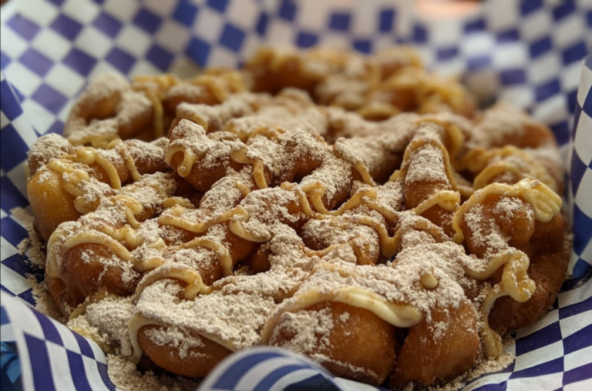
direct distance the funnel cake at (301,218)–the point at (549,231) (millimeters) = 82
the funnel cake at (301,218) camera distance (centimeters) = 30.2
